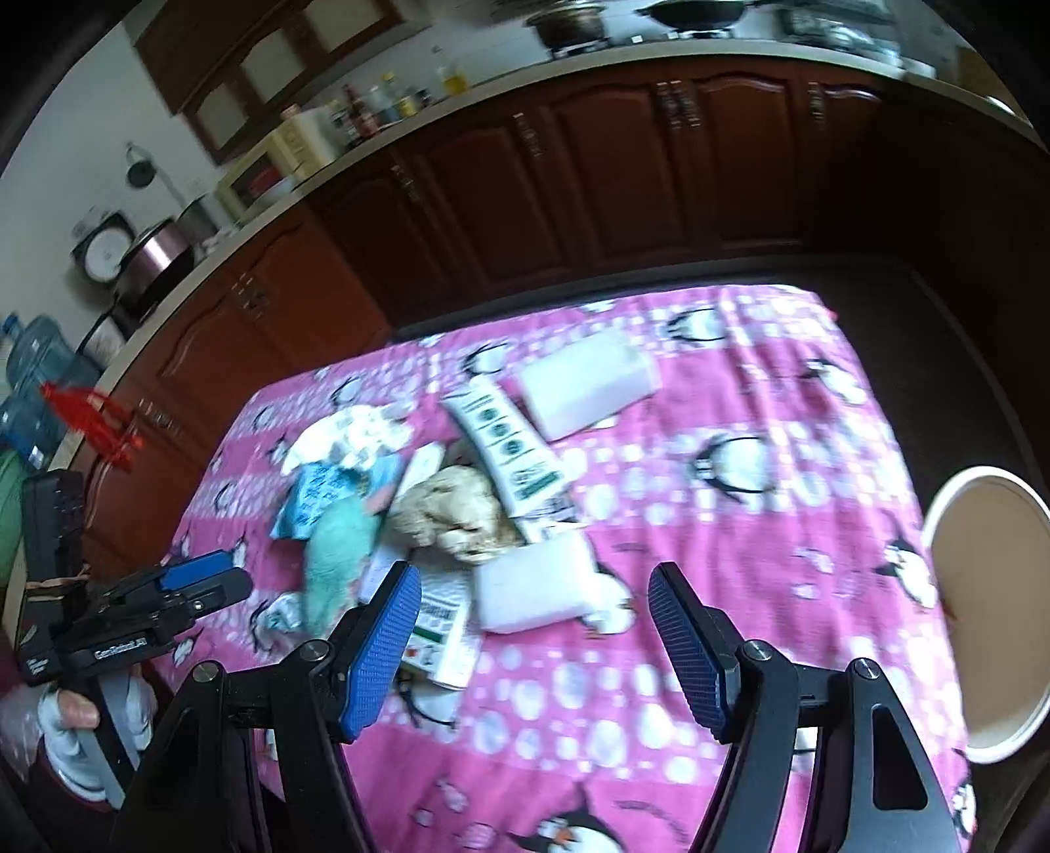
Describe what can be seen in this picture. In a kitchen, a black gripper with blue pads reaches over a pink penguin-patterned cloth holding a pile of cartons, white blocks and crumpled items, while a gloved hand holds another gripper at the left.
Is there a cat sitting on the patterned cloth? No, there is no cat on the cloth.
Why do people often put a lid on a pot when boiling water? A lid traps heat, so the water boils faster and less energy is used.
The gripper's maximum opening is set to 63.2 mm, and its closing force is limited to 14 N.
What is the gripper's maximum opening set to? The gripper's maximum opening is set to 63.2 mm.
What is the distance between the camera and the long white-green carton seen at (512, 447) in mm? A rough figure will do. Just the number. 227
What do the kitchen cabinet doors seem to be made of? They seem to be made of dark reddish-brown wood.
